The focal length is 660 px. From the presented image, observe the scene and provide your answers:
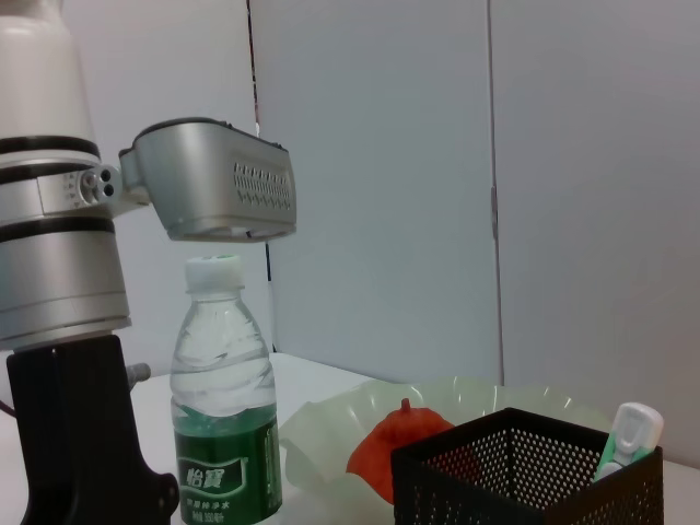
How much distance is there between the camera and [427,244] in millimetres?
682

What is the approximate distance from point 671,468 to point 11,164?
18.38 inches

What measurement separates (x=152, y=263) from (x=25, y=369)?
626 mm

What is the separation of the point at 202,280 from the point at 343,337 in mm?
456

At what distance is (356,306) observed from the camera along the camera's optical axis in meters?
0.79

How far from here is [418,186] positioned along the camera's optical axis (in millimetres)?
683

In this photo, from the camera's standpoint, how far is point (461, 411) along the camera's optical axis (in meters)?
0.52

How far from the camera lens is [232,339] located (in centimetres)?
37.2

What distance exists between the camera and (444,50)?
2.082 ft

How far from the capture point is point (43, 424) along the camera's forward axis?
23.7 cm

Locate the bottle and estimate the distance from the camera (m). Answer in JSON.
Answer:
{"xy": [224, 415], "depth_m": 0.365}

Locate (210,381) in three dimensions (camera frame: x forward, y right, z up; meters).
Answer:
(0.366, -0.081, -0.065)

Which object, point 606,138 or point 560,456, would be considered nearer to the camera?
point 560,456

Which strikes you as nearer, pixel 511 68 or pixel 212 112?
pixel 511 68

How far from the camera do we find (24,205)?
0.24 m

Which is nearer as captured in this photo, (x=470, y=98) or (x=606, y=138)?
(x=606, y=138)

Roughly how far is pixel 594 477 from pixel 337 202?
1.905 ft

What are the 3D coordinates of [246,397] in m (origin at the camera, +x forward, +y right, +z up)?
(0.371, -0.062, -0.075)
